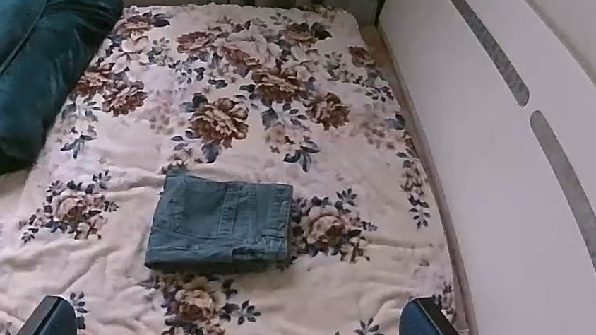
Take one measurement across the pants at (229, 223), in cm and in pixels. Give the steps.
Physical size ≈ 30.1 cm
Edge pixels: (151, 221), (290, 226)
Size in the image = sqrt((290 - 151)^2 + (226 - 221)^2) = 139 px
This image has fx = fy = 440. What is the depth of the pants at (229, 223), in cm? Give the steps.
Distance = focal length * physical size / size in the image = 440 * 30.1 / 139 = 95.3 cm
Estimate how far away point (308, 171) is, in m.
1.066
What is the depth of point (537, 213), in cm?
69.5
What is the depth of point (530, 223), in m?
0.711
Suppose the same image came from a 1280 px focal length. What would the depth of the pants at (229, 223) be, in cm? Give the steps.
Distance = focal length * physical size / size in the image = 1280 * 30.1 / 139 = 277.2 cm
